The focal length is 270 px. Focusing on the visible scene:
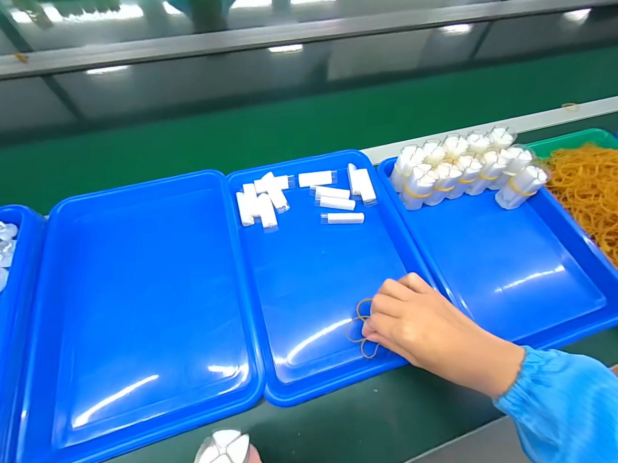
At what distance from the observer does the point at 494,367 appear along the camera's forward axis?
0.237m

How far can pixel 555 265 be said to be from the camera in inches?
15.64

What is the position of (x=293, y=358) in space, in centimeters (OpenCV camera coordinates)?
(-1.9, 15.7, 32.9)

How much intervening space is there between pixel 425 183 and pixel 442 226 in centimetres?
8.0

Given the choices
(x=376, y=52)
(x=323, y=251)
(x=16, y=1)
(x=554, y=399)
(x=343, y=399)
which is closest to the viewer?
(x=554, y=399)

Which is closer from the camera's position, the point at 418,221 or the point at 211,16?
the point at 418,221

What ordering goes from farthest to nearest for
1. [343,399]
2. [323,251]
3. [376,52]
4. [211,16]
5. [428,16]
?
1. [376,52]
2. [428,16]
3. [211,16]
4. [323,251]
5. [343,399]

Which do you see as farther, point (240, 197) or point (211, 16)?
point (211, 16)

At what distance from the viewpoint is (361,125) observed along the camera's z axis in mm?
1127

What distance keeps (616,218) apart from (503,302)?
21.4 cm

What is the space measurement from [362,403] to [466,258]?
25.0 centimetres

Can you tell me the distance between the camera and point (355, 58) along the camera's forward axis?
2.467m

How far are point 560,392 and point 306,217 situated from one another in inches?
12.86

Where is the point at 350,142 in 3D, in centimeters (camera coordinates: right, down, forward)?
(18.2, -39.4, 118.4)

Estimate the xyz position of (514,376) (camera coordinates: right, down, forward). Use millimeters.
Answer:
(180, 127, 234)

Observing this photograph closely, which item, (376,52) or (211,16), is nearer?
(211,16)

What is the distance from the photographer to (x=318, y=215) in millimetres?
421

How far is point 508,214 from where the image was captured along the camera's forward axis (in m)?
0.442

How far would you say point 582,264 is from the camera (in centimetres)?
38.9

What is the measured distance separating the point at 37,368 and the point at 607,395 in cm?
54.0

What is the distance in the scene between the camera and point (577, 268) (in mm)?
392

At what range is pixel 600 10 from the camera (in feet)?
5.154

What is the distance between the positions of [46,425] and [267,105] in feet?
3.626
